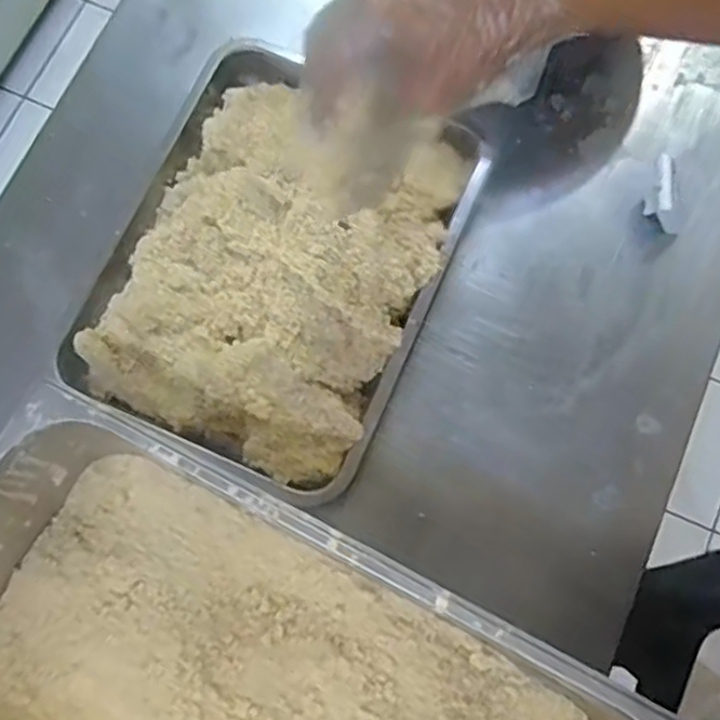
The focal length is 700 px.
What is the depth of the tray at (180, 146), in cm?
63.6
